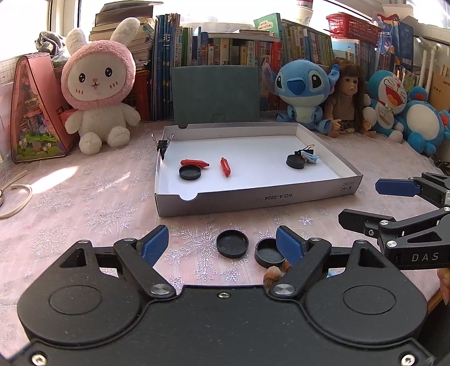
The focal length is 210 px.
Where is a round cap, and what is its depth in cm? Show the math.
Pixel: (232, 243)
Edge pixels: (216, 244), (248, 244)
Apparent span = 248 - 216 = 32 px
Real span ≈ 3.4 cm
Distance from the camera = focal length * real span / apparent span = 210 * 3.4 / 32 = 22.3 cm
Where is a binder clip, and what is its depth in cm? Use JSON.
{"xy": [163, 144], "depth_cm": 33.0}
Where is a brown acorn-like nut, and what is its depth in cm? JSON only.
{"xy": [272, 275], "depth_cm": 16.8}
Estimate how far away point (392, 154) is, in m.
0.44
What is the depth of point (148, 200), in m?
0.26
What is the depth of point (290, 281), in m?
0.06
